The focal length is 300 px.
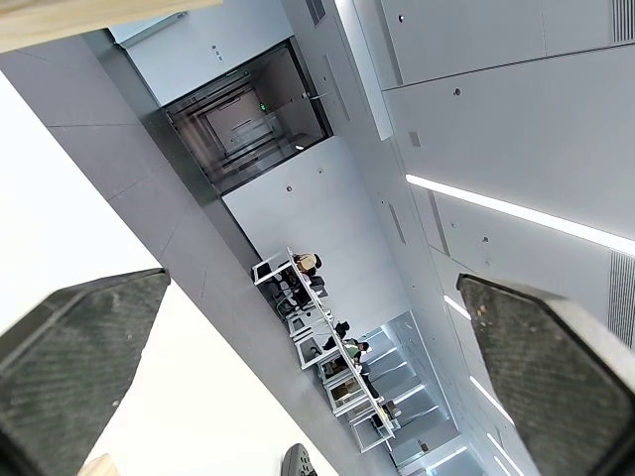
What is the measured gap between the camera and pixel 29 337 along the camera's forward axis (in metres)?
0.050

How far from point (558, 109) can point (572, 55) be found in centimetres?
27.5

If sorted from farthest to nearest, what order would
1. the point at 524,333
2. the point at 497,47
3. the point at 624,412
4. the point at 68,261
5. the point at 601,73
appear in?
1. the point at 497,47
2. the point at 601,73
3. the point at 68,261
4. the point at 524,333
5. the point at 624,412

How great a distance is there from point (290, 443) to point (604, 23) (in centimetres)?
206.8

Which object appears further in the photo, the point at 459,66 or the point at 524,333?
the point at 459,66

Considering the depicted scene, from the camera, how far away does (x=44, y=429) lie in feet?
0.166

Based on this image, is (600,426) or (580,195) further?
(580,195)

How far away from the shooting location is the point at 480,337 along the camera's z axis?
8.5 centimetres

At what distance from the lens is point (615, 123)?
145.2 cm

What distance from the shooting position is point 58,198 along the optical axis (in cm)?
32.6

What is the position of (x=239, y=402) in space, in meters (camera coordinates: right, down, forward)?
(-0.123, 0.236, 0.489)

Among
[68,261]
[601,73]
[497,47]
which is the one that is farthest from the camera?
[497,47]

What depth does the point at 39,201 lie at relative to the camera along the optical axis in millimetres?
296

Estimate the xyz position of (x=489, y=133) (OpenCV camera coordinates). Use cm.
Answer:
(125.9, -89.3, 218.3)

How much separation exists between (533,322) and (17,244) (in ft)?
1.141

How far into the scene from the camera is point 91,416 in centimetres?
6.4

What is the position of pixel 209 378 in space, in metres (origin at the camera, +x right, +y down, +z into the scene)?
(-0.151, 0.174, 0.433)

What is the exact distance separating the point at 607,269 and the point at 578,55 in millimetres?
1257

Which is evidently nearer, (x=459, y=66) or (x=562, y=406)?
(x=562, y=406)

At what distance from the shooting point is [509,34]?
5.644 ft

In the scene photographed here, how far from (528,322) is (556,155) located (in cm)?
232.6

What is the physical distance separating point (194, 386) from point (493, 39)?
2416 millimetres

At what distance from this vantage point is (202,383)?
16.06 inches
